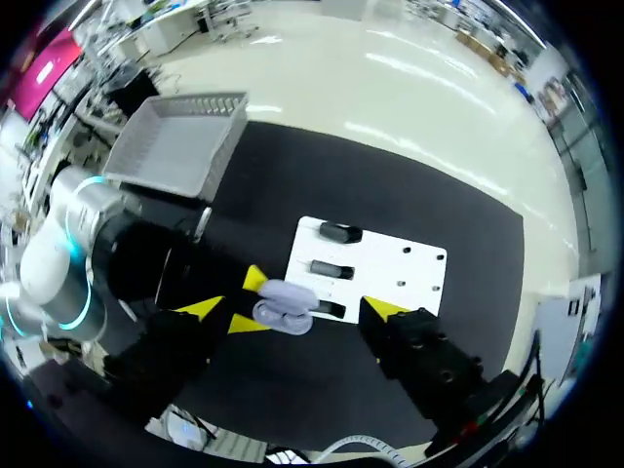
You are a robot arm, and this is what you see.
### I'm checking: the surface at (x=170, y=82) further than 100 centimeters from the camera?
Yes.

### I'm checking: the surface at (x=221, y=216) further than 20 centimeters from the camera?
Yes.

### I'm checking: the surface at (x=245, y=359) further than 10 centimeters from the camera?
Yes.

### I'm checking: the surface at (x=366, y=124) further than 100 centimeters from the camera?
No.

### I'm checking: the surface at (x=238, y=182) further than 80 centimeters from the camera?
No.

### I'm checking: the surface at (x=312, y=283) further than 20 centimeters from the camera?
Yes.

